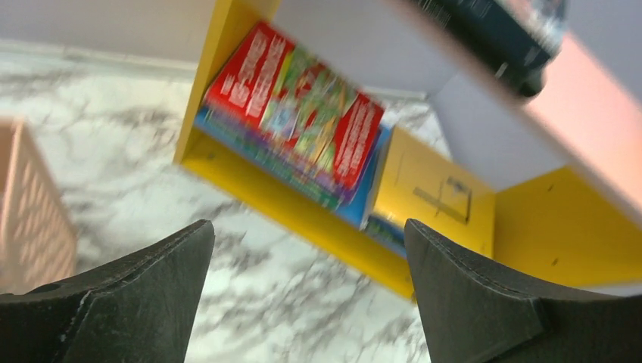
Quick one: fingertip distance to the floral book at (303, 113)? A rough figure will do. Don't use digits. Answer: twenty-seven centimetres
how far ahead of the gripper tips is the mustard yellow book at (426, 190) along its axis
A rough figure will do. Don't use digits. Answer: twenty-one centimetres
Left or right of the gripper: the mustard yellow book at (426, 190)? Answer: right
